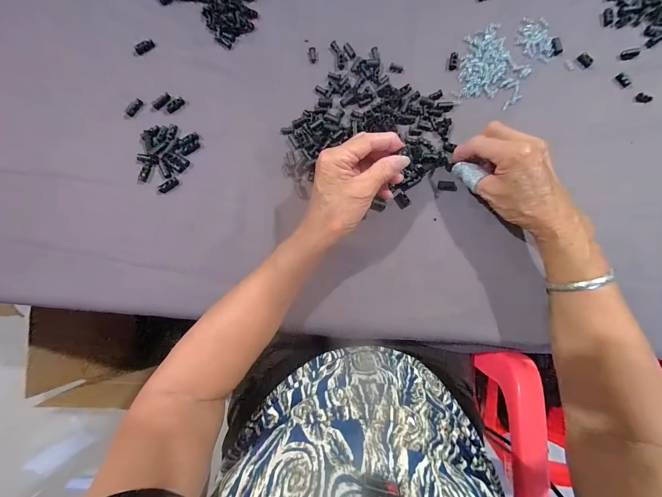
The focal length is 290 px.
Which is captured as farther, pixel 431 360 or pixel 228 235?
pixel 431 360

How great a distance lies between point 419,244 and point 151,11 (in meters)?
0.465

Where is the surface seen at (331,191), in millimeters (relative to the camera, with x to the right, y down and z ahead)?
(1, -53, 268)

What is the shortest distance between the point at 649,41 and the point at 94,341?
3.701 feet

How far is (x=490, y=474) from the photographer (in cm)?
30.3

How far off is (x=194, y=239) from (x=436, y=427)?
0.338m

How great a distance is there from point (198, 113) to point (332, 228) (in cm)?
24.6

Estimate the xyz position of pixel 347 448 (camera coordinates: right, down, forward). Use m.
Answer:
(0.013, 0.163, 0.233)

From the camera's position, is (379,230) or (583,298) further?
(379,230)

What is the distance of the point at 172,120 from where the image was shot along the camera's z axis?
36.1 cm

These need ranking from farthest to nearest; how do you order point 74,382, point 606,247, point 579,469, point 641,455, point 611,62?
1. point 74,382
2. point 606,247
3. point 611,62
4. point 579,469
5. point 641,455

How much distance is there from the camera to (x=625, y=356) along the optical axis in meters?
0.254

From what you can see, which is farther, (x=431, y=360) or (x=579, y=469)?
(x=431, y=360)

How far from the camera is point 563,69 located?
0.363 metres

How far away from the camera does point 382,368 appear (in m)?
0.346

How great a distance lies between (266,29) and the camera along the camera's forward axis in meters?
0.372

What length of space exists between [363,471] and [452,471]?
84mm

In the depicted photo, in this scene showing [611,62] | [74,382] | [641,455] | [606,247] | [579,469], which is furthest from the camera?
[74,382]

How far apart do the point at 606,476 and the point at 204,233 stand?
1.503 feet

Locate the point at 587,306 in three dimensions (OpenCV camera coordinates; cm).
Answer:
(23.9, 5.4, 26.7)

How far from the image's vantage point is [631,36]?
0.366 m

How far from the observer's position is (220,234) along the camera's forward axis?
1.175 ft

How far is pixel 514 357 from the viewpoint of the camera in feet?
1.256
